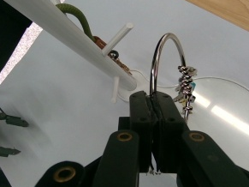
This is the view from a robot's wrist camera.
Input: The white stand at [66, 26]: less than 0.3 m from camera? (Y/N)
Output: Y.
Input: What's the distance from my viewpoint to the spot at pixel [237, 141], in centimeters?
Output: ~24.9 cm.
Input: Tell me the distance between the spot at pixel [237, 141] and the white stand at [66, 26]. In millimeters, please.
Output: ~256 mm.
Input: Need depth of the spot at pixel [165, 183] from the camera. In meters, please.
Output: ~0.283 m.
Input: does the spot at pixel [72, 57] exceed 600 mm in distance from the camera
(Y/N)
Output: N.
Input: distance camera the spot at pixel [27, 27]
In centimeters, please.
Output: ~125.2 cm.
